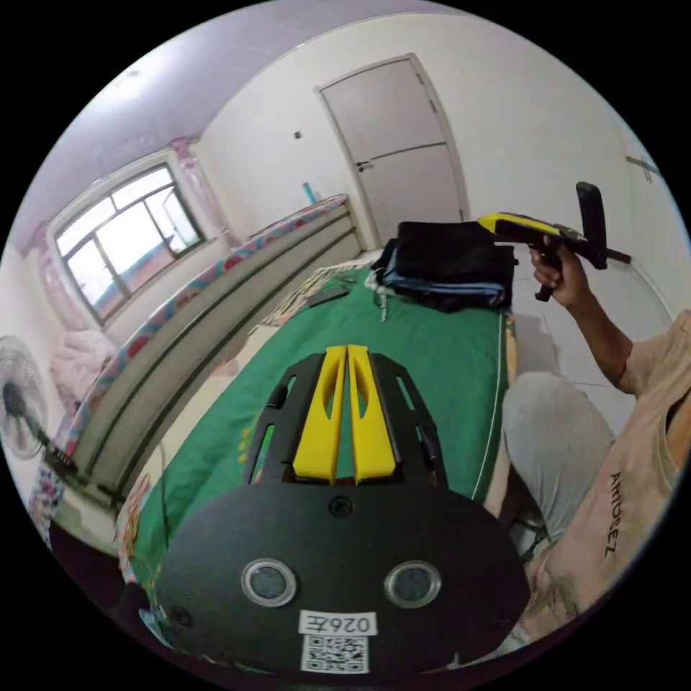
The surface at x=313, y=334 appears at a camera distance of 79.1 cm.
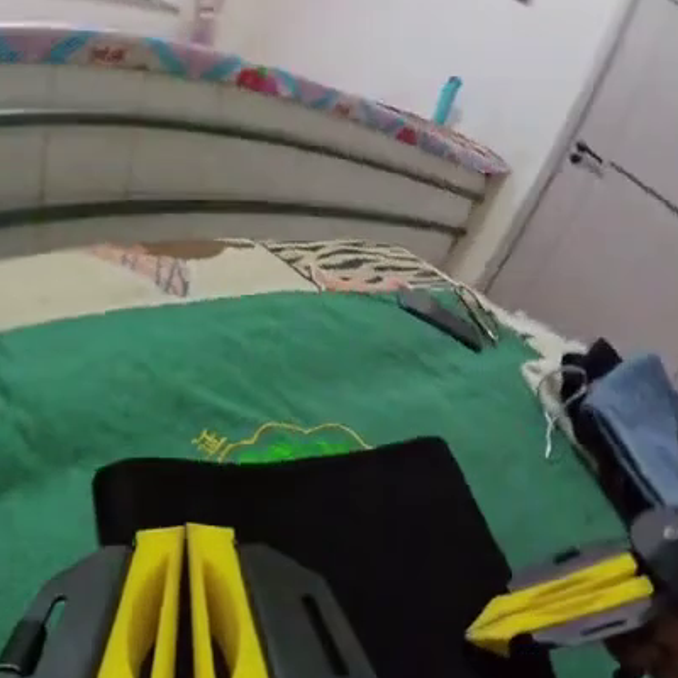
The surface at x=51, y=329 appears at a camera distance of 53.0 cm.
